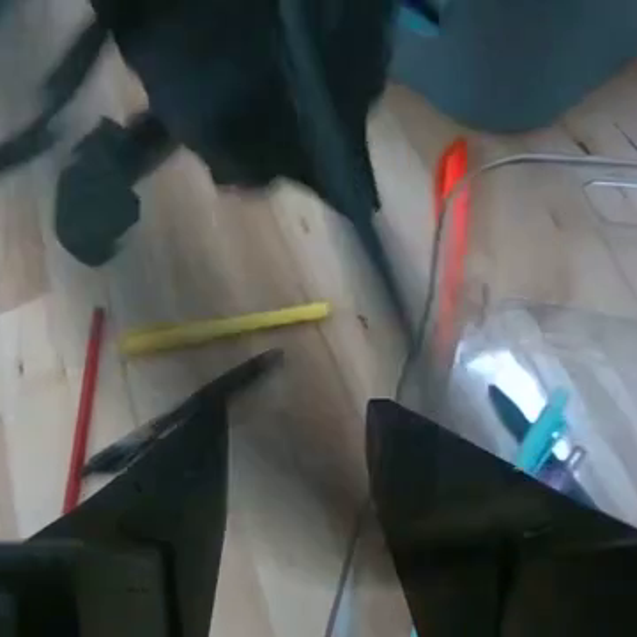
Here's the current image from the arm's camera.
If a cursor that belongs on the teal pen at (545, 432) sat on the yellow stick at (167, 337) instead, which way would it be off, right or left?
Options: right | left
left
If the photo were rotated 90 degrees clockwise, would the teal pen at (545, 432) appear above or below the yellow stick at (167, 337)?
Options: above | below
below
